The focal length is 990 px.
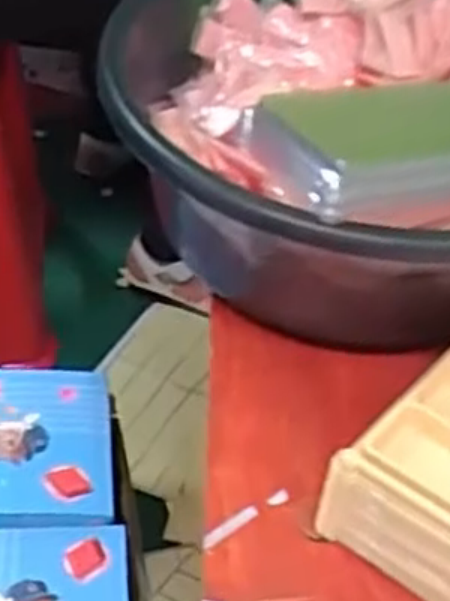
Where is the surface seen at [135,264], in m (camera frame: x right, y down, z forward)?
(-0.129, -0.050, 1.438)

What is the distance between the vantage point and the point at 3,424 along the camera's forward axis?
2.549 feet

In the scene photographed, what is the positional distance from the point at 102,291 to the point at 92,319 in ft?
0.15

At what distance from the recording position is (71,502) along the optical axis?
28.88 inches

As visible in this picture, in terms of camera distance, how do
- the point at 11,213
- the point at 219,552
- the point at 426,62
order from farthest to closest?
the point at 11,213
the point at 426,62
the point at 219,552

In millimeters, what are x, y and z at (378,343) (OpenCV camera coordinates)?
(76, 22, 494)

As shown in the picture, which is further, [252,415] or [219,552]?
[252,415]

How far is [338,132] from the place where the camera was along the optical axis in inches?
19.11

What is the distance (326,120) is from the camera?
1.576ft

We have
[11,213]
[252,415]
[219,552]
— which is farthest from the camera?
[11,213]

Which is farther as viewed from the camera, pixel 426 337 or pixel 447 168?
pixel 426 337

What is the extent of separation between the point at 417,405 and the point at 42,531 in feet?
1.30

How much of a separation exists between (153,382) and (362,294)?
3.014 ft

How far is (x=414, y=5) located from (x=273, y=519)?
1.005 feet

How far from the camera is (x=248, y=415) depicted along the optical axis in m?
0.46

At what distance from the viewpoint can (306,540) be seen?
41.4 centimetres

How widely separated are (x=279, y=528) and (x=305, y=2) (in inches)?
11.98

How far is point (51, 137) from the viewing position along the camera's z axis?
1.72 meters

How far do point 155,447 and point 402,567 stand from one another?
0.92 meters

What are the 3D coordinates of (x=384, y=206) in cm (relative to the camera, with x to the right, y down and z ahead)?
(6.7, -3.9, 42.5)

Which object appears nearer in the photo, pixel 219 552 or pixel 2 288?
pixel 219 552

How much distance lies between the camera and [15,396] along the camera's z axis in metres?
0.79

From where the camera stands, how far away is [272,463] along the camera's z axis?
1.443 ft
